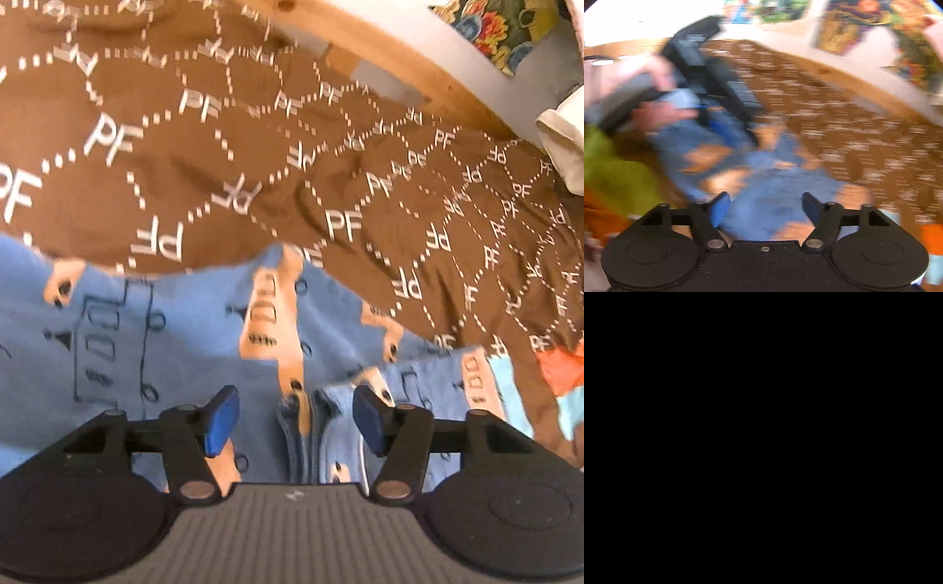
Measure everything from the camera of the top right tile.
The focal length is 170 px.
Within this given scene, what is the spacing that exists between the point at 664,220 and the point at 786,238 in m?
0.145

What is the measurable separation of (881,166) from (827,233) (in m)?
0.320

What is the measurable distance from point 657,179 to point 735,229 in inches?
4.88

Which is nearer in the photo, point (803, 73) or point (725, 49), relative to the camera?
point (725, 49)

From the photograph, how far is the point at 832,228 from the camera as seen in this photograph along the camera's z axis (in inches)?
2.54

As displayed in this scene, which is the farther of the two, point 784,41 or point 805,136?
point 784,41

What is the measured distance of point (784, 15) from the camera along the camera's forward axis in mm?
527

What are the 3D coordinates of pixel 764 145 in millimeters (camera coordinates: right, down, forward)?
(-3, -17, 289)

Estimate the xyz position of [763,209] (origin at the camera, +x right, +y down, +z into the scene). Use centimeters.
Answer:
(-0.3, 6.8, 20.2)

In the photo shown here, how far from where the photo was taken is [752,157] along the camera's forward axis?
10.52 inches

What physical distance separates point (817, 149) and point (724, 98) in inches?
9.07

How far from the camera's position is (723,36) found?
0.687 m

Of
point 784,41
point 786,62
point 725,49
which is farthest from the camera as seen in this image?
point 784,41

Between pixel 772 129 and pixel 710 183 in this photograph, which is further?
pixel 772 129

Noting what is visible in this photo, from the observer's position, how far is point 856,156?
30.9 centimetres

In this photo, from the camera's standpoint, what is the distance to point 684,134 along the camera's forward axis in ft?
0.880

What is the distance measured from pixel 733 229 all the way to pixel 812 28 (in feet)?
2.357

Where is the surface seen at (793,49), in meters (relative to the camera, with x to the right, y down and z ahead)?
(0.115, -0.437, 0.587)

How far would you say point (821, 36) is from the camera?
0.512 m

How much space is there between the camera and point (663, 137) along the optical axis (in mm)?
245

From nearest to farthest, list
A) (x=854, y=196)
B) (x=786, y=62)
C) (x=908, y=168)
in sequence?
1. (x=854, y=196)
2. (x=908, y=168)
3. (x=786, y=62)

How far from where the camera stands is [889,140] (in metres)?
0.394

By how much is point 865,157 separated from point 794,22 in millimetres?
608
